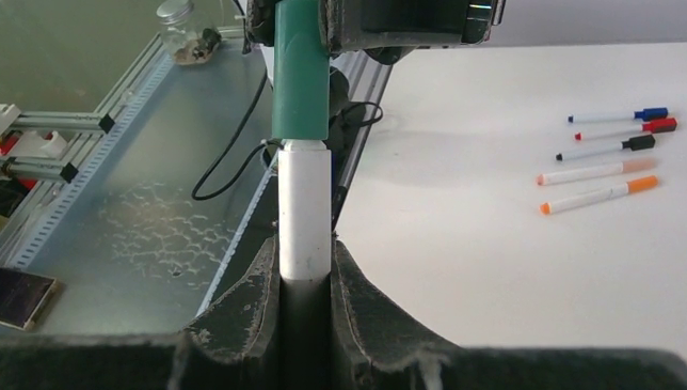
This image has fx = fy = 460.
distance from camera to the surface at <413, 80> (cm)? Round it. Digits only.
73
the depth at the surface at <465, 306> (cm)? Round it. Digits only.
49
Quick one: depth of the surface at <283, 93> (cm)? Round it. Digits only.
10
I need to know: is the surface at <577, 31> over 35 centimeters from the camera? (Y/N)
Y
